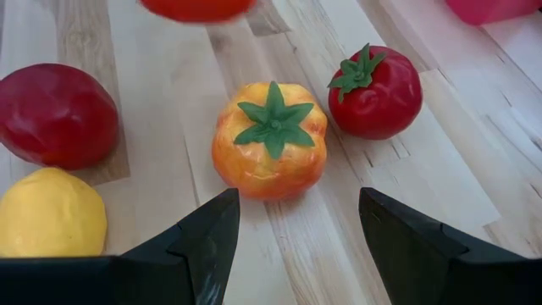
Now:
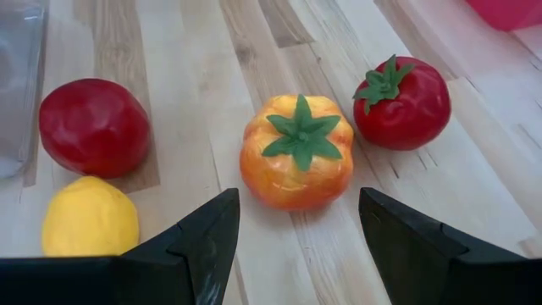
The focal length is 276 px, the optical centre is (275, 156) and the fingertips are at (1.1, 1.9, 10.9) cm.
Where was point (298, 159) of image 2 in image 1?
[270, 147]
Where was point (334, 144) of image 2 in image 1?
[307, 132]
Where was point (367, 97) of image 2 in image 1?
[341, 85]
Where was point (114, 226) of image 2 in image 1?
[76, 220]
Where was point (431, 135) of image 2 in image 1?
[404, 124]
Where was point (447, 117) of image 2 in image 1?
[419, 106]
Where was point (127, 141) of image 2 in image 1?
[92, 130]
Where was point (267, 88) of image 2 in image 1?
[241, 77]
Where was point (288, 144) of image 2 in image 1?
[260, 132]
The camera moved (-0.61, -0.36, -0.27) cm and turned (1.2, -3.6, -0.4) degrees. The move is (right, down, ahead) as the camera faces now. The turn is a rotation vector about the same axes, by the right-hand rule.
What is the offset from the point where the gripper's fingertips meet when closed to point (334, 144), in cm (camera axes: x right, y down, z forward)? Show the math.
Match in image 1: (307, 132)
Lens distortion: small, but the shift is too small to rely on once the turn is undone
Depth by eye ≈ 16.9 cm
Right of the camera = (x - centre x) · depth / focal length = (334 - 275) · 16.9 / 276 = 3.6 cm
Down from the camera = (y - centre y) · depth / focal length = (144 - 156) · 16.9 / 276 = -0.7 cm
From the fingertips = (right, down, depth) - fingertips = (3.6, -0.7, 16.9) - (1.1, 1.9, 10.9) = (2.5, -2.6, 6.0) cm
Between the fingers? no
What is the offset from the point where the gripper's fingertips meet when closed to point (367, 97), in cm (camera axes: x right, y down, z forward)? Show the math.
Match in image 1: (341, 85)
Lens distortion: small
Corrected for the turn = (341, 85) rotated by (-1.2, 3.6, 0.4) degrees = (360, 90)
Parallax in x = 360 - 367 = -7 px, too small to triangulate
Depth by eye ≈ 20.0 cm
Right of the camera = (x - centre x) · depth / focal length = (367 - 275) · 20.0 / 276 = 6.7 cm
Down from the camera = (y - centre y) · depth / focal length = (97 - 156) · 20.0 / 276 = -4.3 cm
From the fingertips = (right, down, depth) - fingertips = (6.7, -4.3, 20.0) - (1.1, 1.9, 10.9) = (5.6, -6.2, 9.1) cm
Between the fingers? no
